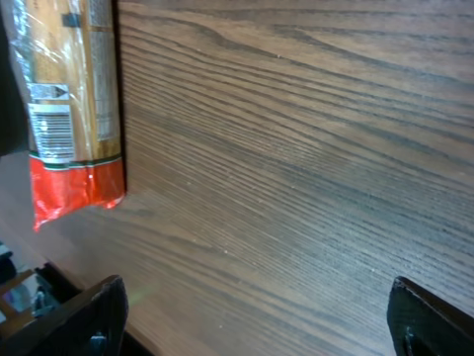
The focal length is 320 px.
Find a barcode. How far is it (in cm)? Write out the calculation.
Pixel: (51, 120)
Edge pixels: (49, 105), (55, 163)
Apparent size = sqrt((55 - 49)^2 + (163 - 105)^2) = 58 px
Physical size: about 4.4 cm
Depth = focal length * physical size / apparent size = 320 * 4.4 / 58 = 24.3 cm
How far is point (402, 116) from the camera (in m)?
0.150
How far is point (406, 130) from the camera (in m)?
0.151
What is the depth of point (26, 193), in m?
0.447
